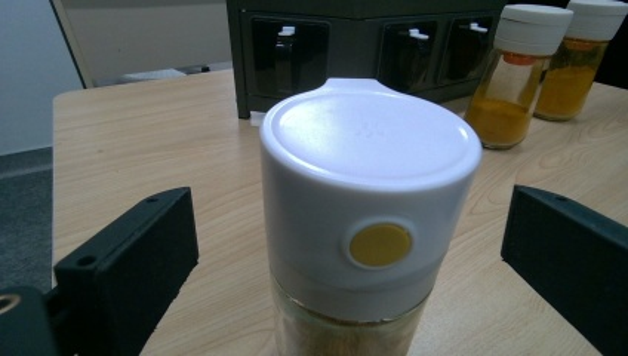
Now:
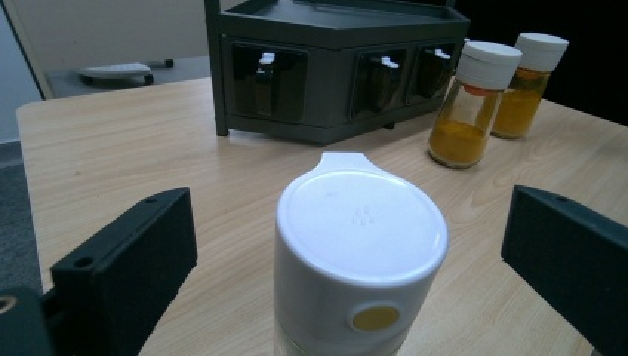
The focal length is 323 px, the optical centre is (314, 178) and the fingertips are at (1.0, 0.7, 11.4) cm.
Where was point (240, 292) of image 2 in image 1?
[247, 266]
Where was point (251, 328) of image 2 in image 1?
[253, 303]
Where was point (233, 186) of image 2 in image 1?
[249, 164]
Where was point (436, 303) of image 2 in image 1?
[471, 286]
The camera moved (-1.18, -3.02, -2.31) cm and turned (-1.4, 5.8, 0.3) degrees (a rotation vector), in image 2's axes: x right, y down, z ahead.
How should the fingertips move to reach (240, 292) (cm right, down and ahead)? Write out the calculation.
Match in image 1: (247, 266)
Lens distortion: small
With the camera's turn undone = (247, 266) rotated by (1.4, -5.8, -0.3) degrees = (213, 260)
Shift in y = 260 − 292 = -32 px
Pixels from centre = 260 − 178 = 82 px
Depth = (focal length × move down − pixels from centre × move ahead) / shift = (323 × (-3.02) − 82 × (-2.31)) / (-32) = (-975.46 − (-189.42)) / (-32) = -786.04 / (-32) = 24.6 cm
Right of the camera = (x − centre x) × depth / focal length = (240 − 314) × 24.6 / 323 = -5.6 cm
Down from the camera = (y − centre y) × depth / focal length = (292 − 178) × 24.6 / 323 = 8.7 cm
Offset = (right, down, depth) − fingertips = (-5.6, 8.7, 24.6) − (1.0, 0.7, 11.4) = (-6.6, 8.0, 13.2) cm
Between the fingers? no
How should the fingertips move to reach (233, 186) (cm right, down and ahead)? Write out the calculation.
Match in image 1: (249, 164)
Lens distortion: small
With the camera's turn undone = (249, 164) rotated by (1.4, -5.8, -0.3) degrees = (214, 156)
Shift in y = 156 − 186 = -30 px
Pixels from centre = 156 − 178 = -22 px
Depth = (focal length × move down − pixels from centre × move ahead) / shift = (323 × (-3.02) − (-22) × (-2.31)) / (-30) = (-975.46 − 50.82) / (-30) = -1026.28 / (-30) = 34.2 cm
Right of the camera = (x − centre x) × depth / focal length = (233 − 314) × 34.2 / 323 = -8.6 cm
Down from the camera = (y − centre y) × depth / focal length = (186 − 178) × 34.2 / 323 = 0.8 cm
Offset = (right, down, depth) − fingertips = (-8.6, 0.8, 34.2) − (1.0, 0.7, 11.4) = (-9.6, 0.1, 22.8) cm
Between the fingers? no
